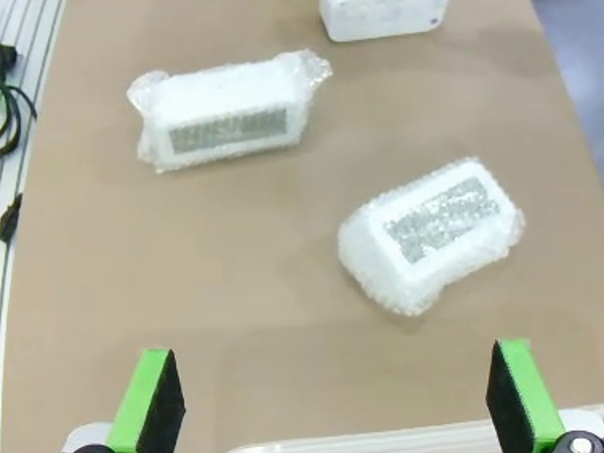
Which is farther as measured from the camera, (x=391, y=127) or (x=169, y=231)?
(x=391, y=127)

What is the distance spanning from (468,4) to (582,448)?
68.0 cm

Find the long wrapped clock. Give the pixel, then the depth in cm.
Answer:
[221, 109], 49.7 cm

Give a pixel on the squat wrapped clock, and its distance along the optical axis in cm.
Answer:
[433,228], 46.5 cm

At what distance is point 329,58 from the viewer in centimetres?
62.5

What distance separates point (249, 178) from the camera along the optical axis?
0.556 meters

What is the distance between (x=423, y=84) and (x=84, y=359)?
0.441 metres

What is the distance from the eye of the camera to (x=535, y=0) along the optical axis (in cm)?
195.2

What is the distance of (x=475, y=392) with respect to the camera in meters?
0.468

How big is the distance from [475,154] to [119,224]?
0.357 m

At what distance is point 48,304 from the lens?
0.496 m

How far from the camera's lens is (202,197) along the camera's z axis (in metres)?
0.546

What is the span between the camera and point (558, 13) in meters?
1.927

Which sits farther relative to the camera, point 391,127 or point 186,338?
point 391,127

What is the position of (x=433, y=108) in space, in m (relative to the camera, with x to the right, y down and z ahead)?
(0.138, -0.125, 0.598)

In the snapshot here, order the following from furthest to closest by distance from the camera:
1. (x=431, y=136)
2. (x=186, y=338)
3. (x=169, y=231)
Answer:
1. (x=431, y=136)
2. (x=169, y=231)
3. (x=186, y=338)

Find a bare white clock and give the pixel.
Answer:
(383, 0)

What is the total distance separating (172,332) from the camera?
489mm

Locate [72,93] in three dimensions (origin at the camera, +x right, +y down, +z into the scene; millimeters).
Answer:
(-253, -143, 599)

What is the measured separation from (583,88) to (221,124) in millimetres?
1663
